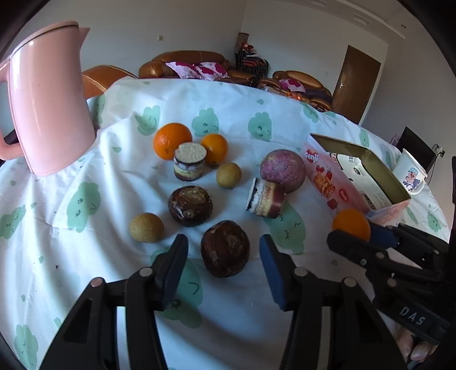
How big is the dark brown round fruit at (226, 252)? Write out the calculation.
True size ≈ 3.8 cm
Endpoints: (217, 223), (234, 275)
Apparent size = √((234 - 217)² + (275 - 223)²) = 55 px
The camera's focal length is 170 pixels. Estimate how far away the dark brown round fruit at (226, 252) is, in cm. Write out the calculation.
Depth = focal length × true size / apparent size = 170 × 3.8 / 55 = 11.7 cm
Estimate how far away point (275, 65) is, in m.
3.22
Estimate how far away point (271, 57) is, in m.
3.14
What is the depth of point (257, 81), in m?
3.11
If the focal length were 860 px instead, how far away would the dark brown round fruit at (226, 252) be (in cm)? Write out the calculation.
Depth = focal length × true size / apparent size = 860 × 3.8 / 55 = 59.4 cm
